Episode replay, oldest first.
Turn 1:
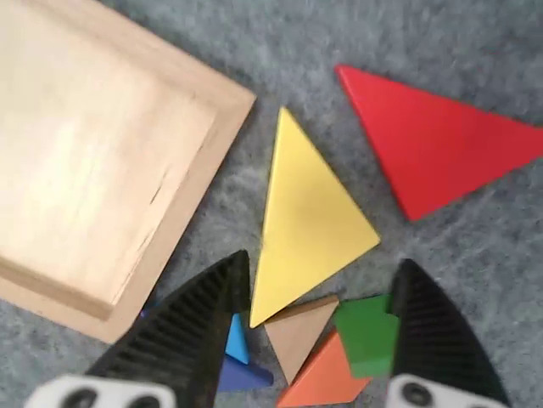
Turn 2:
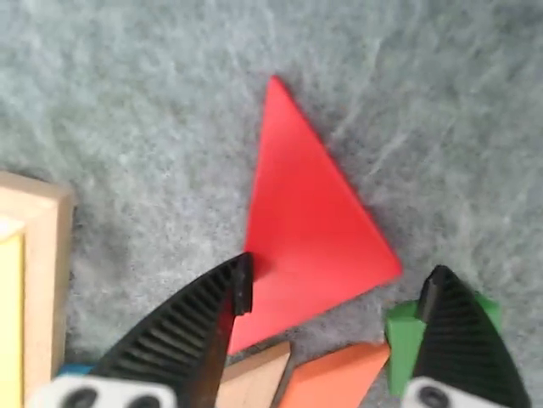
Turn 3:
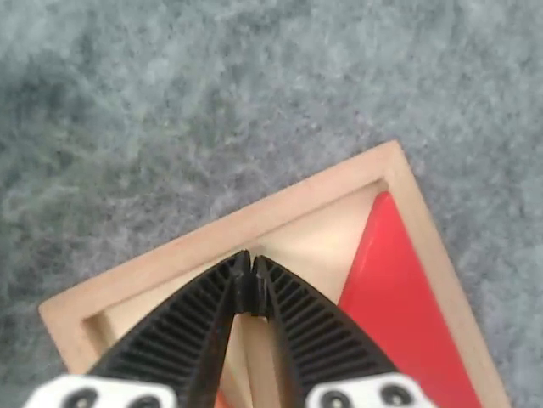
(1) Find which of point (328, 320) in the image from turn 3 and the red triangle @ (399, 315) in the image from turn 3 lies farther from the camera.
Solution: the red triangle @ (399, 315) in the image from turn 3
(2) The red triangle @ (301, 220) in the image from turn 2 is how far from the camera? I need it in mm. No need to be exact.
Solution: 109 millimeters
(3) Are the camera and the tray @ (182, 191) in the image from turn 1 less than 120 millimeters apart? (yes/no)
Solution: no
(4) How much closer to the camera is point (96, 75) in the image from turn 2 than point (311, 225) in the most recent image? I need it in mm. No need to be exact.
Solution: 28 millimeters
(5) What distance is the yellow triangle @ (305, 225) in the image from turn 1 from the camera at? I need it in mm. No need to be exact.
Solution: 158 millimeters
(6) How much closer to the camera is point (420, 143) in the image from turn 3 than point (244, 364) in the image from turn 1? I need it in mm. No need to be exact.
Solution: 37 millimeters
